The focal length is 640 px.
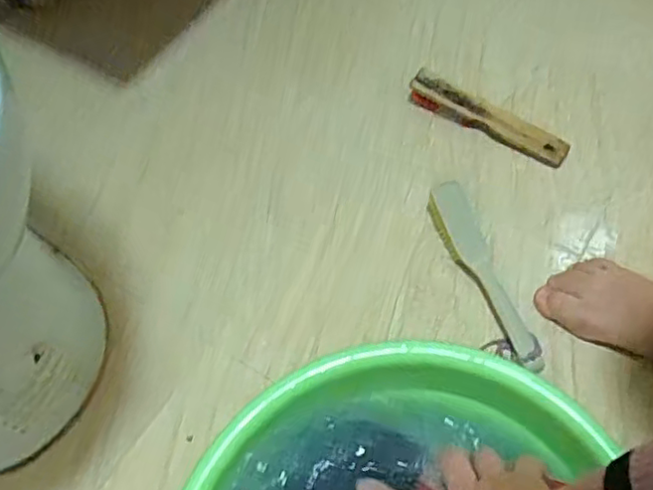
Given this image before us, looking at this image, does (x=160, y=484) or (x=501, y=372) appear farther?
(x=160, y=484)

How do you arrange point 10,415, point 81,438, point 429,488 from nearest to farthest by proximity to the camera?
point 429,488 < point 10,415 < point 81,438

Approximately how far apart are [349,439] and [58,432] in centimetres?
31.5

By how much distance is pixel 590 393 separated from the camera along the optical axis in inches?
24.75

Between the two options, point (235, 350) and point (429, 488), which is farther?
point (235, 350)

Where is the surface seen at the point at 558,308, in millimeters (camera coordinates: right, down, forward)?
(243, 67, 659)

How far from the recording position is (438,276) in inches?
27.72

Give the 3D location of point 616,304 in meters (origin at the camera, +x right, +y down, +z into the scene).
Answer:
(0.296, 0.061, 0.636)

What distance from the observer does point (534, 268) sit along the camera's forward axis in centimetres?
69.4

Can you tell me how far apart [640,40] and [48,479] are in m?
0.92

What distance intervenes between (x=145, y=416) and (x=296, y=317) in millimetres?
183

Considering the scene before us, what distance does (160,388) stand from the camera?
0.69m

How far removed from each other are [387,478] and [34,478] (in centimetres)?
35.8

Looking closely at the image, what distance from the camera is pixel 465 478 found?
0.48 m

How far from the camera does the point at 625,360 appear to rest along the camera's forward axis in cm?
63.6

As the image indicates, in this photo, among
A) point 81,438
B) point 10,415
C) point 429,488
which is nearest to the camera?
point 429,488

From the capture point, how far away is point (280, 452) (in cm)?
51.9

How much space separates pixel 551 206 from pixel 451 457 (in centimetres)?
37.1

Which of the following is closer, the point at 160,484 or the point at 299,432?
the point at 299,432

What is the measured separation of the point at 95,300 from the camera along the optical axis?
728 mm

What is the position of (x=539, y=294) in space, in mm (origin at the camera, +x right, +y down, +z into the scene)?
(228, 53, 672)

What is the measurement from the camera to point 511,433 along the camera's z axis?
0.54 metres

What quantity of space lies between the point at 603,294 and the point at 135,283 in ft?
1.65
